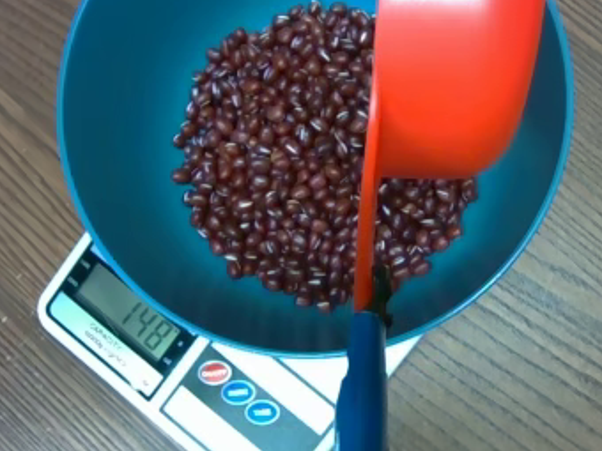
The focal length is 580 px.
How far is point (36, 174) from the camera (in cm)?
29.0
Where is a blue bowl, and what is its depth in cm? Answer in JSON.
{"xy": [153, 20], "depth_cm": 21.3}
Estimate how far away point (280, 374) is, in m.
0.258
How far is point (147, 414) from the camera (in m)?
0.266
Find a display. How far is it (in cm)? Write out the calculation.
Pixel: (105, 294)
Endpoints: (87, 278), (168, 346)
Size in the image = √((168 − 87)² + (346 − 278)²) = 106 px
Real size ≈ 5.0 cm
Depth = focal length × real size / size in the image = 580 × 5.0 / 106 = 27.4 cm
